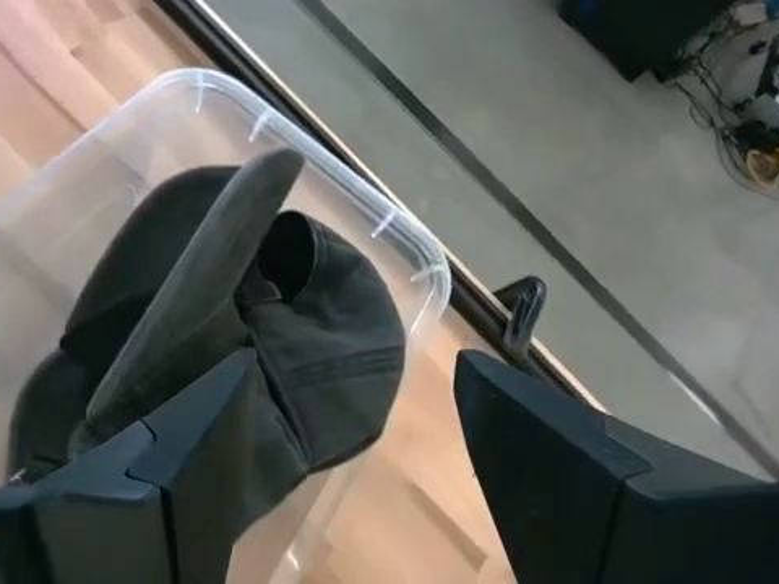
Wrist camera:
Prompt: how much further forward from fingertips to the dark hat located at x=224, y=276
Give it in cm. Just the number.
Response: 10.8

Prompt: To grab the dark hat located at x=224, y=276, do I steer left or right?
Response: left

